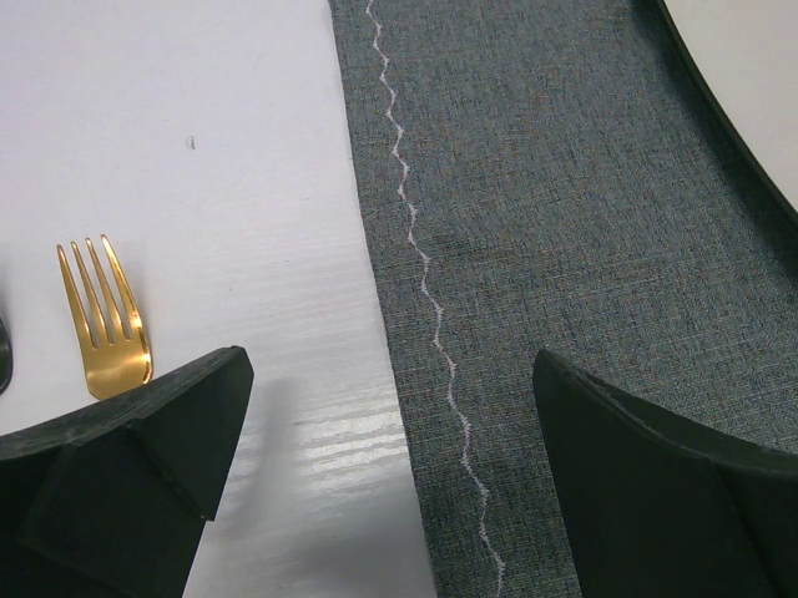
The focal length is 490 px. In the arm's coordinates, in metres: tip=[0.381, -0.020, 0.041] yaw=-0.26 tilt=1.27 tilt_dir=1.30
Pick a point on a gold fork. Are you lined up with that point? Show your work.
Gold fork: at (117, 358)
Where the gripper would land if lowered straight down: (390, 378)
Error right in the image ≈ -0.100 m
Error up in the image ≈ 0.005 m
Image right, in the arm's axes = (cos(yaw), sin(yaw)) = (cos(-0.26), sin(-0.26)) = (0.966, -0.257)
Image up, in the arm's axes = (-sin(yaw), cos(yaw)) = (0.257, 0.966)
Move = error right * image right + error up * image up = -0.100 * (0.966, -0.257) + 0.005 * (0.257, 0.966) = (-0.095, 0.031) m
New position = tip + move = (0.381, -0.020) + (-0.095, 0.031) = (0.286, 0.011) m
Length of the move = sqrt((-0.095)^2 + 0.031^2) = 0.100 m
Lined up (within 0.02 m)? 0.100 >= 0.02, so no
